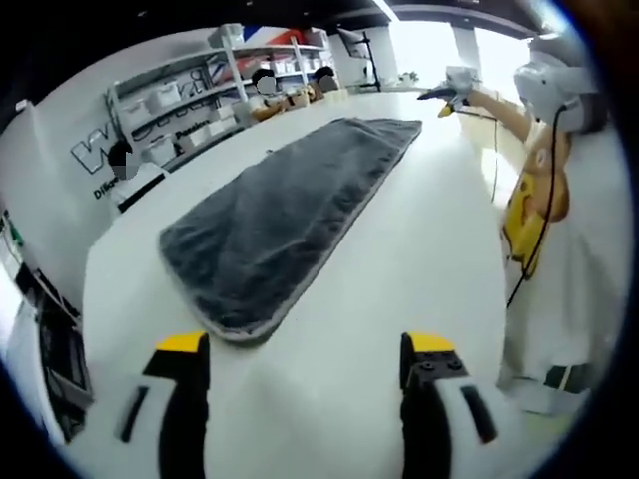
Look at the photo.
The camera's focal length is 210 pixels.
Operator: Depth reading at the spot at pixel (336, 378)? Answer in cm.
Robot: 12.3
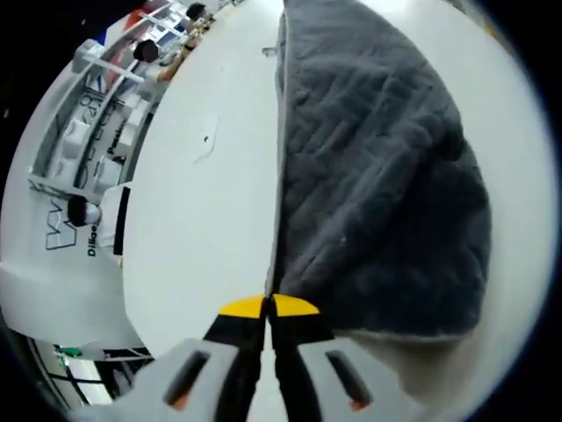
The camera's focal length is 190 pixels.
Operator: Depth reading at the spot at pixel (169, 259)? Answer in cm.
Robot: 28.1
